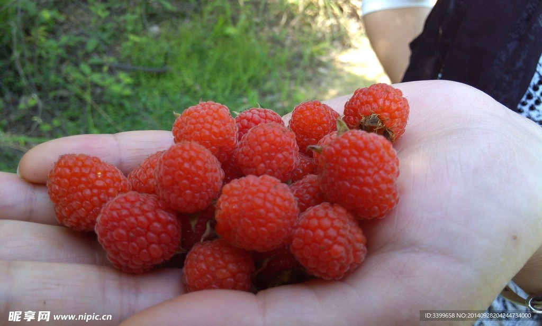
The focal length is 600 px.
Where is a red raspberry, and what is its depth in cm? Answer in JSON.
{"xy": [360, 173], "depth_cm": 13.9}
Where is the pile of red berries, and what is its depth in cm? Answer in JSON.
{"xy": [245, 192], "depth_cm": 13.8}
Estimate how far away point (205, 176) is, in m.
0.145
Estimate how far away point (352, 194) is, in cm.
13.9
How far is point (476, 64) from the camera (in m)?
0.196
